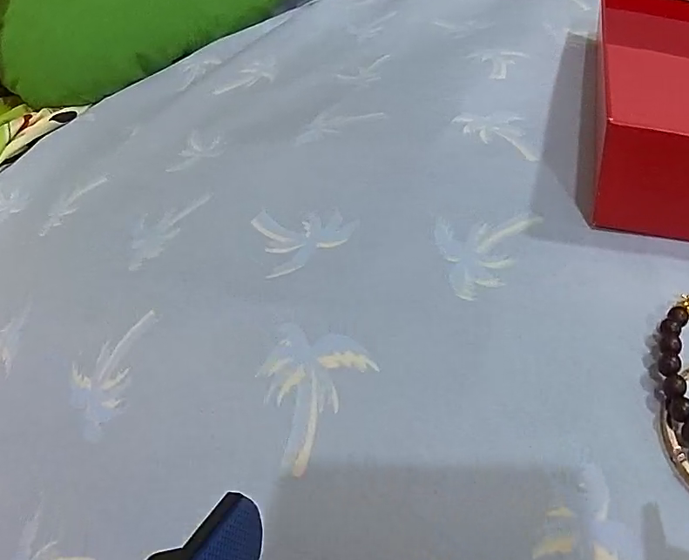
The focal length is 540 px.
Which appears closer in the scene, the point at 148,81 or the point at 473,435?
the point at 473,435

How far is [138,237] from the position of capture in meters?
0.260

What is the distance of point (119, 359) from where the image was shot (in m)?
0.202

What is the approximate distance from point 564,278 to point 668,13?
0.272 m

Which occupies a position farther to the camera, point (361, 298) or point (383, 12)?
point (383, 12)

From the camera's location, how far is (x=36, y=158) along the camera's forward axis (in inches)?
14.95

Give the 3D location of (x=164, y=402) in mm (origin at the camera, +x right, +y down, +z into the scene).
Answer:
(-66, 41, 182)

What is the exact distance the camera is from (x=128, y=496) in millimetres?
158

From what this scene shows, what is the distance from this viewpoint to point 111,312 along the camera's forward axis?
0.223m

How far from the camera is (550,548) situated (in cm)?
12.1

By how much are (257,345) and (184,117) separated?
0.732 ft

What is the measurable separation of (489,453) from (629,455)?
4.2cm

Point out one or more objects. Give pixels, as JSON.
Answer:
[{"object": "dark bead bracelet", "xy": [684, 397]}]

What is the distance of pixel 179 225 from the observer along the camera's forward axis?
25.8 centimetres

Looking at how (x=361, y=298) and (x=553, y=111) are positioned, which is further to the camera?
(x=553, y=111)

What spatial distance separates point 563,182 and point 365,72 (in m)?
0.175

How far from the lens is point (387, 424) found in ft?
0.519

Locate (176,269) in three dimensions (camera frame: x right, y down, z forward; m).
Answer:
(-0.076, -0.006, 0.234)
